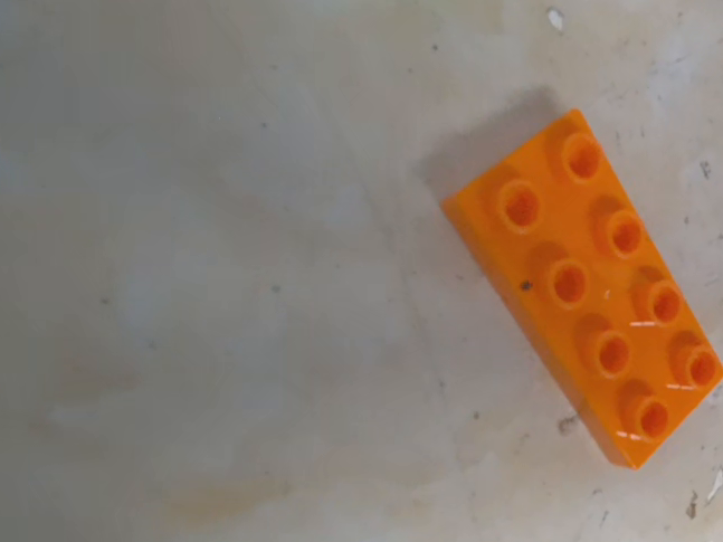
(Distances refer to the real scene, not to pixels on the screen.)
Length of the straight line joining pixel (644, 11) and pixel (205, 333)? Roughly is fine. 11 centimeters
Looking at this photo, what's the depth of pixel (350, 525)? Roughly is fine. 14 centimeters
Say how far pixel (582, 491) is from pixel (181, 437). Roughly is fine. 7 centimeters
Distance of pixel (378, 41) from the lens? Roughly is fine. 15 centimeters
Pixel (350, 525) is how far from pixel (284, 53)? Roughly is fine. 8 centimeters
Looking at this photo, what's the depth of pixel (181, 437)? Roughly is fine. 14 centimeters
